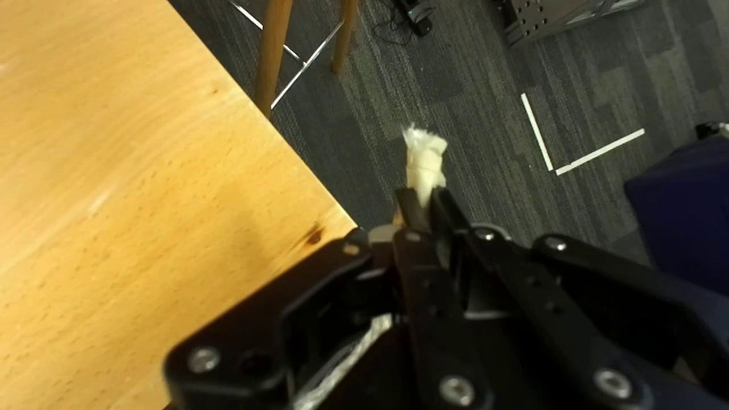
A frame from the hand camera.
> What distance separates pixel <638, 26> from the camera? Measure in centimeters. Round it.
Looks like 160 centimeters.
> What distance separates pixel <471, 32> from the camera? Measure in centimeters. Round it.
Looks like 136 centimeters.
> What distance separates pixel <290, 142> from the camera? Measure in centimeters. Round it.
Looks like 115 centimeters.
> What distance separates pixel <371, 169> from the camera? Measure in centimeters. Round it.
Looks like 121 centimeters.
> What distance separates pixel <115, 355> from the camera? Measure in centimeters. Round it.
Looks like 22 centimeters.
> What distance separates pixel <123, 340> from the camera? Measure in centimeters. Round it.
Looks like 22 centimeters.
